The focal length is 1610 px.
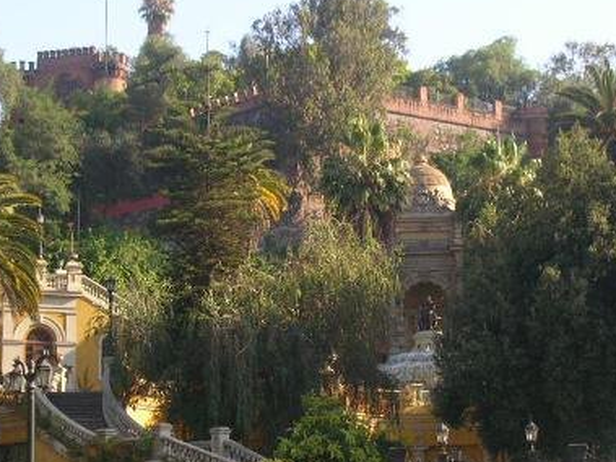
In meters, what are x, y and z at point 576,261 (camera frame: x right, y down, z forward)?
(7.82, 0.88, 47.04)

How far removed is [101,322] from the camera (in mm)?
64698

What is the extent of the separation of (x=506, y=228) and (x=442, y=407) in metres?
5.94

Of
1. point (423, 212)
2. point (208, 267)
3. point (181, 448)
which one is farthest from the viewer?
point (423, 212)

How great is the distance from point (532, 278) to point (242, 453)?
9.97 m

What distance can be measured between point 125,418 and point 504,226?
13.4 metres

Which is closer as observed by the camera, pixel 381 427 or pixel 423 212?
pixel 381 427

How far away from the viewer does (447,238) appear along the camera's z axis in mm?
68330

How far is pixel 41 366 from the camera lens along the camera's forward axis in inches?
1302

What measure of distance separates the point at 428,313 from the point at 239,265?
1642 centimetres

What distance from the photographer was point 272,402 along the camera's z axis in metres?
50.5

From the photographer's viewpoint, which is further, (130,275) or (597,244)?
(130,275)

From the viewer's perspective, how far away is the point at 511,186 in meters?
56.1

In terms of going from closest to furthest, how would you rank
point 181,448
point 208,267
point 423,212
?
point 181,448
point 208,267
point 423,212

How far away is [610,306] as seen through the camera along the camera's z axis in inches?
1843

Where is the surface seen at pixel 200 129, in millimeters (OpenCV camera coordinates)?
(-4317, -4087, 64718)

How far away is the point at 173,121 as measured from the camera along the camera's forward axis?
67.3 m

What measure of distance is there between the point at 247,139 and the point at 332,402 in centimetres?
1627

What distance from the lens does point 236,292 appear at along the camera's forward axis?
170ft

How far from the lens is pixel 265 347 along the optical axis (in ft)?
165

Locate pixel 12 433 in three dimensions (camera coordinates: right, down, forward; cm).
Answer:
(-945, 646, 5127)

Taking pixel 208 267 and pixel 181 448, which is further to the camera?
pixel 208 267

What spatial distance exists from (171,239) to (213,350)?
8492 mm
